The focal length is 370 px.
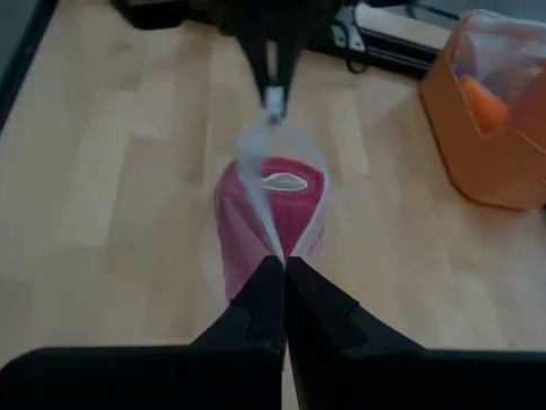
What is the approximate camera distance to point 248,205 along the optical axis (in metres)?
0.124

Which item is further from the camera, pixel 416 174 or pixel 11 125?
pixel 416 174

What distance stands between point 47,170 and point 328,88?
39.3cm

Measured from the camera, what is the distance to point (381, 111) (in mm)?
570

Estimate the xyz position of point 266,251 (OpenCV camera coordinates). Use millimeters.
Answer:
(-2, 15, 118)

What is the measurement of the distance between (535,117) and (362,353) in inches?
26.60

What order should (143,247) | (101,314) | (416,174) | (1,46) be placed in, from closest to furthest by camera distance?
(101,314), (143,247), (1,46), (416,174)

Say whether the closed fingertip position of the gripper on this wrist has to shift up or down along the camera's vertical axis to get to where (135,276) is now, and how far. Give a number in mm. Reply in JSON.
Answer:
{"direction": "down", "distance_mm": 45}

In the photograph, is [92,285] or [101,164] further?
[101,164]

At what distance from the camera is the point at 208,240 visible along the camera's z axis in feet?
1.198

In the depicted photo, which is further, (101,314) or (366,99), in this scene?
(366,99)

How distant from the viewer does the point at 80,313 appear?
291mm

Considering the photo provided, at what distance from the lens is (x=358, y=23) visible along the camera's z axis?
655 mm

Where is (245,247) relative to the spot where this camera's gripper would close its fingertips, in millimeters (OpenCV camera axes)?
(-12, -5, 16)

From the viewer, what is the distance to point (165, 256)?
34.1cm

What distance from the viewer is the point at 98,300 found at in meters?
0.301

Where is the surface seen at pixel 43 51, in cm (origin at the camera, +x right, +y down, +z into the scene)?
(-27.0, -18.0, 41.3)

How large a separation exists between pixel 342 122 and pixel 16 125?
1.307 ft

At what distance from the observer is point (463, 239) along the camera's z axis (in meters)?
0.486

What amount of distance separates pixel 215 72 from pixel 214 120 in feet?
0.285

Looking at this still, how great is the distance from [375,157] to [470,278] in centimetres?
18.8

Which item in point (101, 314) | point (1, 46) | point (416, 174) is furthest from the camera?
point (416, 174)

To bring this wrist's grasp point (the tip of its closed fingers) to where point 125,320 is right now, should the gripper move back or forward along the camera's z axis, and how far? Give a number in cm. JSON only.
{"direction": "forward", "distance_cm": 19.2}

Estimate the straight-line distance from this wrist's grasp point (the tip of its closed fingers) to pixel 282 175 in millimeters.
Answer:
35

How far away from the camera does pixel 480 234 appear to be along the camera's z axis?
0.503 m

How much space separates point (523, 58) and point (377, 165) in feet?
0.948

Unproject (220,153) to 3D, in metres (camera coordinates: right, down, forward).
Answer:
(-0.062, -0.060, 0.426)
